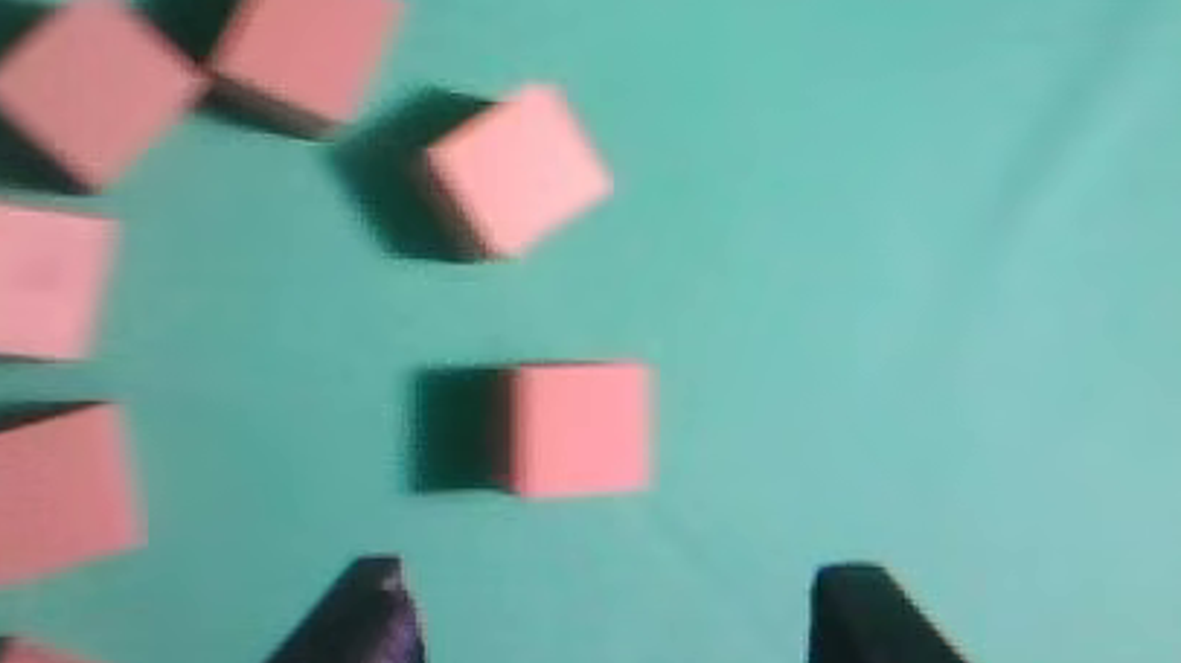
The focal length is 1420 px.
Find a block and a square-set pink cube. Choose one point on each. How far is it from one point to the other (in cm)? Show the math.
Block: at (94, 85), depth ≈ 29.1 cm
Square-set pink cube: at (15, 274), depth ≈ 28.5 cm
Offset across the image ≈ 4.0 cm
Depth offset = 29.1 - 28.5 = 0.6 cm
Distance = √(offset across the image² + depth offset²) = √(4.0² + 0.6²) = 4.0 cm
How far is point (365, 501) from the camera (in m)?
0.334
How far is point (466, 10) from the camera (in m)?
0.346
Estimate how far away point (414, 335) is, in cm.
33.9
